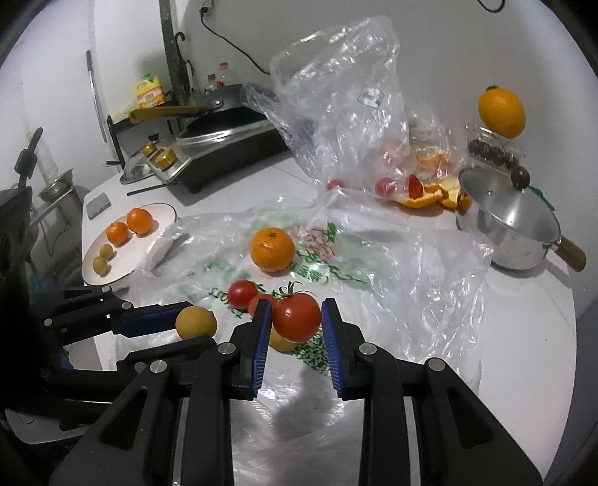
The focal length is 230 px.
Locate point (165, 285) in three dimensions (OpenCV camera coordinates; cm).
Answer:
(-13.1, 4.1, 20.3)

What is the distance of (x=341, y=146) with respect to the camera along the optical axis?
0.286 metres

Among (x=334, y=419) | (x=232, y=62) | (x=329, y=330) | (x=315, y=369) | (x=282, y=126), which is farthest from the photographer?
(x=232, y=62)

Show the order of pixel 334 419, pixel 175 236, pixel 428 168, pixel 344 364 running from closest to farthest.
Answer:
pixel 344 364 < pixel 334 419 < pixel 175 236 < pixel 428 168

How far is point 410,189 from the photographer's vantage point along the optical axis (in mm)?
277

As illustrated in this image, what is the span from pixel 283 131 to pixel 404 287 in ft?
1.202

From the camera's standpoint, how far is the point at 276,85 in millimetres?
279

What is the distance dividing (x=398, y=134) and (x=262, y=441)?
35.6 cm

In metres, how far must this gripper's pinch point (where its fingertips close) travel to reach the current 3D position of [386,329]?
0.089

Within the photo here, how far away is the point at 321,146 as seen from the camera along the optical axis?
1.016 ft

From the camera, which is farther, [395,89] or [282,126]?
[282,126]

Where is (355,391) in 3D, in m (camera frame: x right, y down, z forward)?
(0.021, 0.050, 0.065)

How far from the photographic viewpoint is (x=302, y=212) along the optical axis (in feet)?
0.840

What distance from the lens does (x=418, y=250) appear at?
13.9 cm

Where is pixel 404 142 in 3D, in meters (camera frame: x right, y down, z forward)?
(0.145, -0.136, 0.262)

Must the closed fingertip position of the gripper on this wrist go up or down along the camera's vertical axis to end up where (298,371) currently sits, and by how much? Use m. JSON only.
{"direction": "down", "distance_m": 0.060}

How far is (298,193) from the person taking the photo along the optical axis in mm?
354

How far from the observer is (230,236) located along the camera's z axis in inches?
9.51

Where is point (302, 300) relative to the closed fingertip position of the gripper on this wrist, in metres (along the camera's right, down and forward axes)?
(0.003, -0.007, -0.008)

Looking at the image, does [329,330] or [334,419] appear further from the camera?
[334,419]

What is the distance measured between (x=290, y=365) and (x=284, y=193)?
0.869ft

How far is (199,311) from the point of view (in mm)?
126

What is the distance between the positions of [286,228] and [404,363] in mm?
202

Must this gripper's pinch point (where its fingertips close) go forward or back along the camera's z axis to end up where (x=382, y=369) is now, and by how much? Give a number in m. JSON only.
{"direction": "back", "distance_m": 0.064}

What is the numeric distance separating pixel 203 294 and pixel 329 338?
0.169 metres

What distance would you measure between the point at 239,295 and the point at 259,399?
0.295ft

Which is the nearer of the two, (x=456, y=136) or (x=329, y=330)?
(x=329, y=330)
